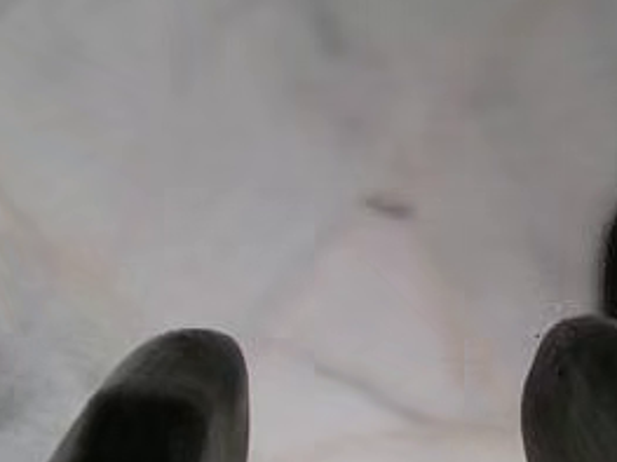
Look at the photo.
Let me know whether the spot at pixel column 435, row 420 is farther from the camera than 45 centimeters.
Yes.
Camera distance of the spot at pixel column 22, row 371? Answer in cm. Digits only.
80.2
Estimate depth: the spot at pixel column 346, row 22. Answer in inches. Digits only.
26.9
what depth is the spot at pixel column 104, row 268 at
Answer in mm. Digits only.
772
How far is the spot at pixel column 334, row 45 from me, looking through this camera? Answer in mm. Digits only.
688
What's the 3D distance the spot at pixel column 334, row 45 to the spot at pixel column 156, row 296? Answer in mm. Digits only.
238
